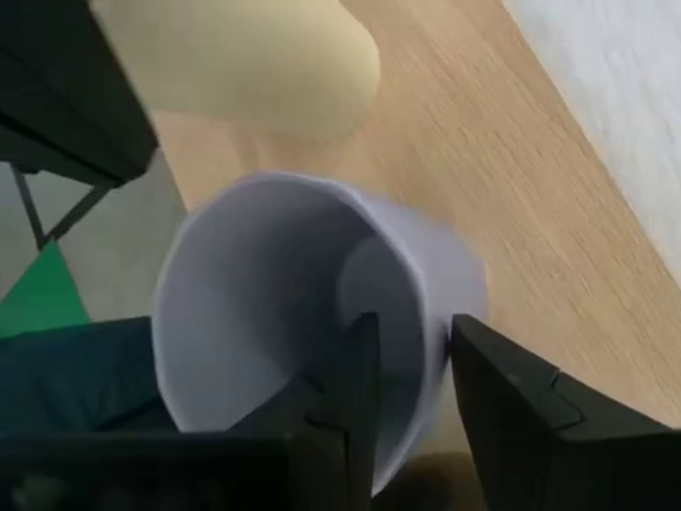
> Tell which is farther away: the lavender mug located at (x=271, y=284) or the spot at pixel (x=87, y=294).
spot at pixel (x=87, y=294)
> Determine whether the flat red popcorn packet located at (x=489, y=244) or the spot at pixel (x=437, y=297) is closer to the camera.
Not visible.
